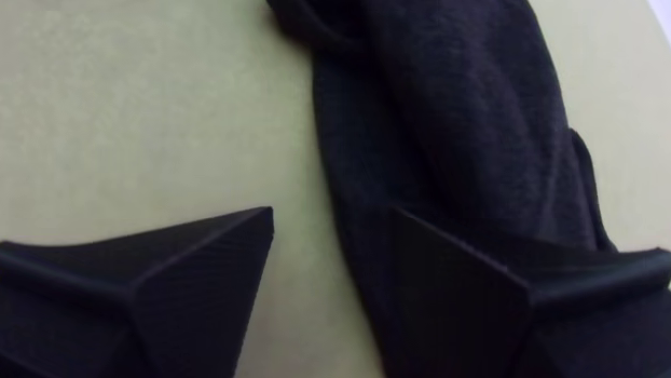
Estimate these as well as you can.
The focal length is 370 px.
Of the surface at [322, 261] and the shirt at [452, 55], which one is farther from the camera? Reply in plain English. The surface at [322, 261] is further.
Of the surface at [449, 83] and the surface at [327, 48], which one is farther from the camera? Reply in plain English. The surface at [327, 48] is further.
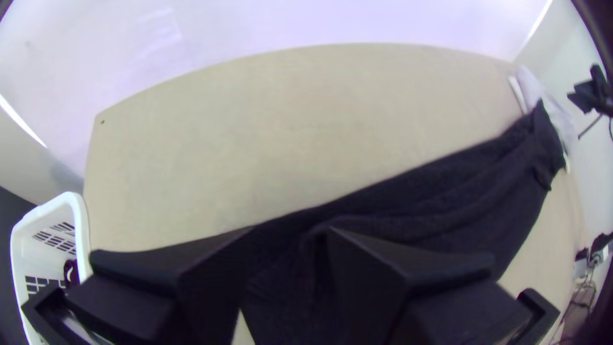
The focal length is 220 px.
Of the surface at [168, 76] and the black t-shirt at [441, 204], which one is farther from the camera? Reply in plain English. The surface at [168, 76] is further.
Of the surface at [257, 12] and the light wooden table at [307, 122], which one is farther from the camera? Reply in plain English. The surface at [257, 12] is further.
